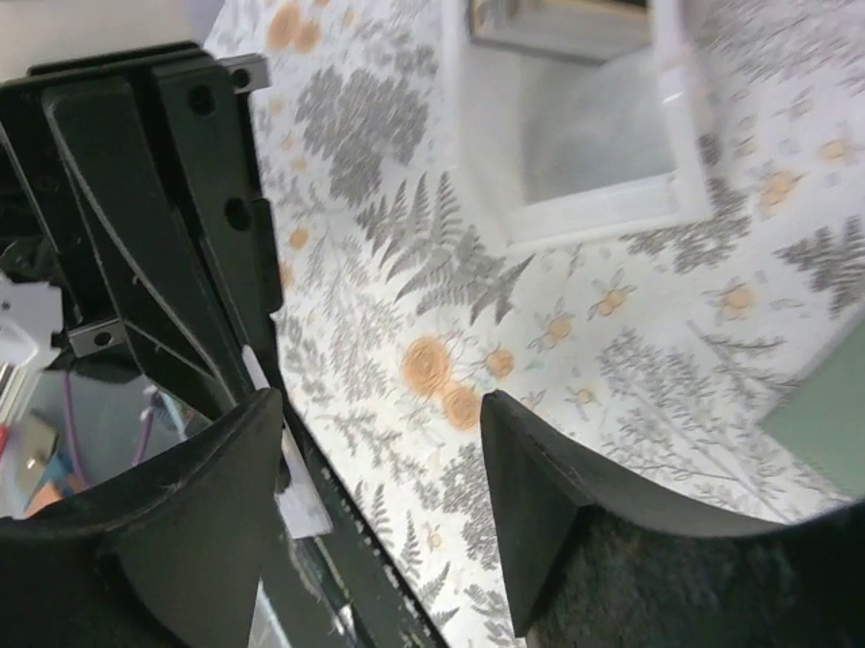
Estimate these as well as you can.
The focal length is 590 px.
<question>Give the horizontal offset in the image from the fingertips to the white credit card @ [298, 502].</question>
<answer>Left by 0.026 m.</answer>
